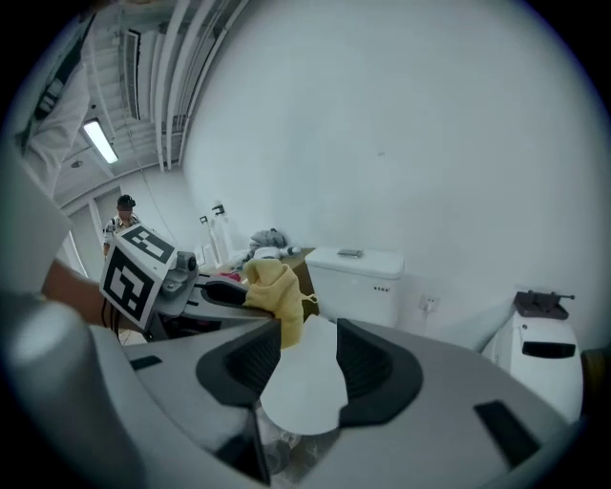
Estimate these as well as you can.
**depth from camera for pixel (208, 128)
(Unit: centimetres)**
117 cm

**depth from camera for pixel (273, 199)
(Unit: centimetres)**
92 cm

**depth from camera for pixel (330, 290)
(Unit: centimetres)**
57 cm

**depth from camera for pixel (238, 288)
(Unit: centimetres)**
19 cm

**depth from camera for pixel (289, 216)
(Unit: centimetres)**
88 cm

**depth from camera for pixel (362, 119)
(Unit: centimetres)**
42 cm

